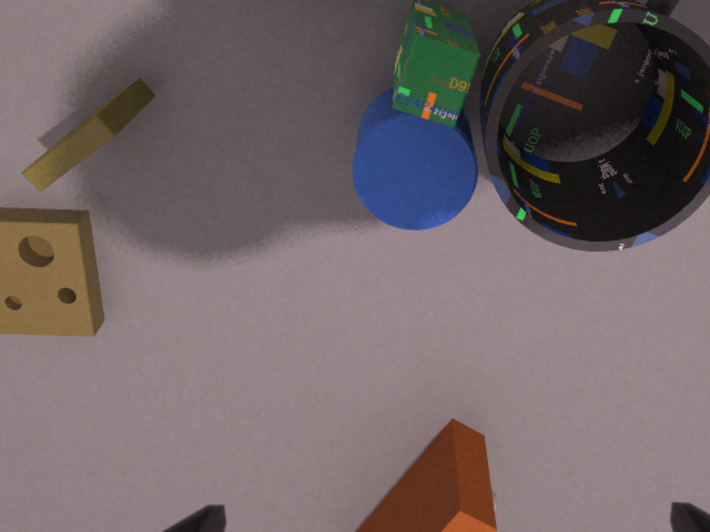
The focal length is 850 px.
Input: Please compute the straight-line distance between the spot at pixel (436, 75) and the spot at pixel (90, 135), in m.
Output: Approximately 0.14 m
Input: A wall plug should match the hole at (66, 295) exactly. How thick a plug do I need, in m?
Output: Approximately 0.01 m
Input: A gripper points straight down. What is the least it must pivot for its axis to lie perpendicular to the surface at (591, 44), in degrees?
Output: Approximately 0 degrees
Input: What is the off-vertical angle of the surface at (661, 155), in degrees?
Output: Approximately 4 degrees
